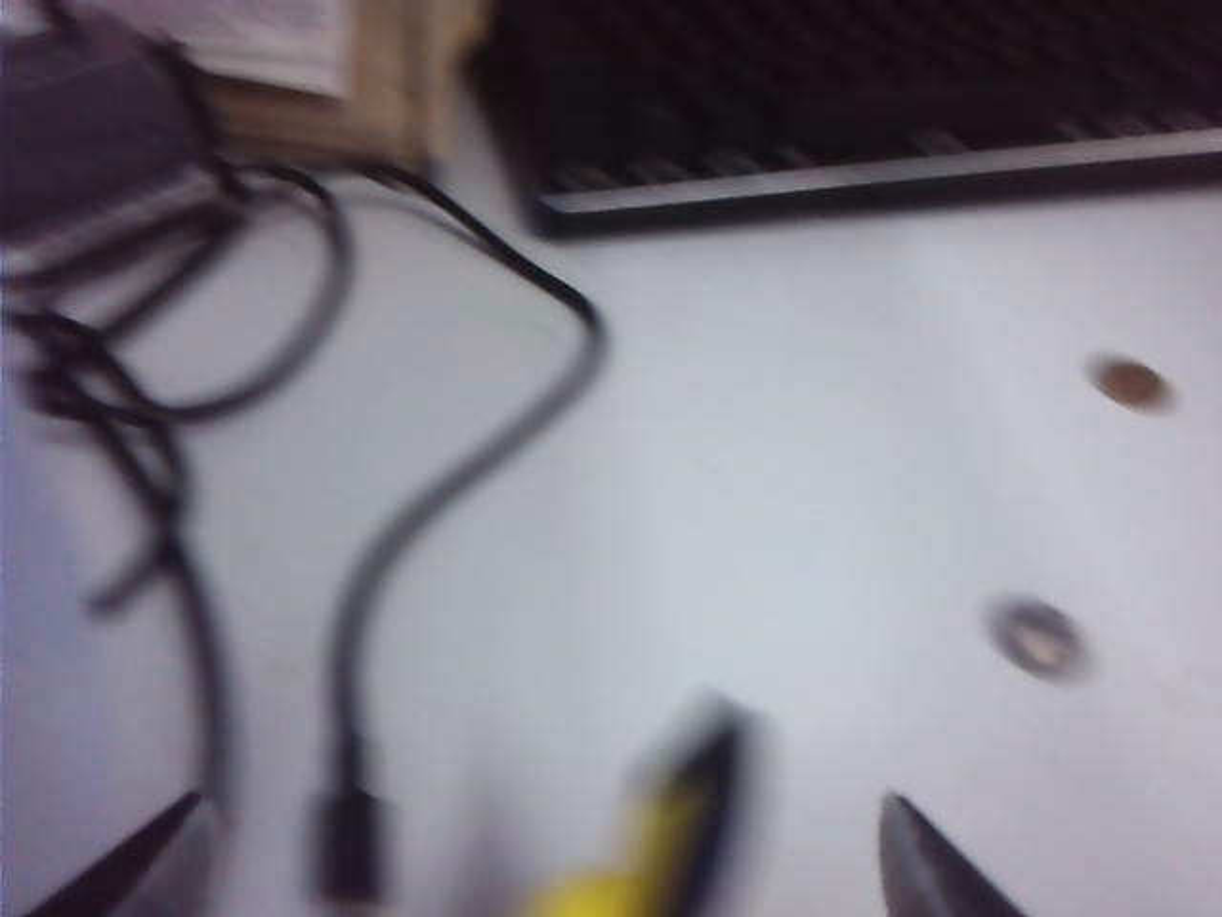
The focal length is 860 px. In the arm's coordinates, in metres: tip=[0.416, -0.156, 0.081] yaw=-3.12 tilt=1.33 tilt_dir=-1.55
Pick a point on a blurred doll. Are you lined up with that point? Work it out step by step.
Blurred doll: at (661, 831)
Where the gripper would land if it went straight down: (546, 860)
Error right in the picture ≈ 0.013 m
Error up in the picture ≈ -0.001 m
Picture right, in the arm's axes = (cos(yaw), sin(yaw)) = (cos(-3.12), sin(-3.12)) = (-1.000, -0.022)
Picture up, in the arm's axes = (-sin(yaw), cos(yaw)) = (0.022, -1.000)
Move = error right × picture right + error up × picture up = 0.013 × (-1.000, -0.022) + (-0.001) × (0.022, -1.000) = (-0.013, 0.001) m
Target = tip + move = (0.416, -0.156) + (-0.013, 0.001) = (0.403, -0.155) m
Length of the move = √((-0.013)² + 0.001²) = 0.013 m
Lined up (within 0.02 m)? 0.013 < 0.02, so yes
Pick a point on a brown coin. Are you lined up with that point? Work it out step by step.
Brown coin: at (1131, 381)
Where the gripper would land if it went straight down: (546, 860)
Error right in the picture ≈ 0.148 m
Error up in the picture ≈ 0.151 m
Picture right, in the arm's axes = (cos(yaw), sin(yaw)) = (cos(-3.12), sin(-3.12)) = (-1.000, -0.022)
Picture up, in the arm's axes = (-sin(yaw), cos(yaw)) = (0.022, -1.000)
Move = error right × picture right + error up × picture up = 0.148 × (-1.000, -0.022) + 0.151 × (0.022, -1.000) = (-0.145, -0.154) m
Target = tip + move = (0.416, -0.156) + (-0.145, -0.154) = (0.271, -0.310) m
Length of the move = √((-0.145)² + (-0.154)²) = 0.212 m
Lined up (within 0.02 m)? 0.212 ≥ 0.02, so no
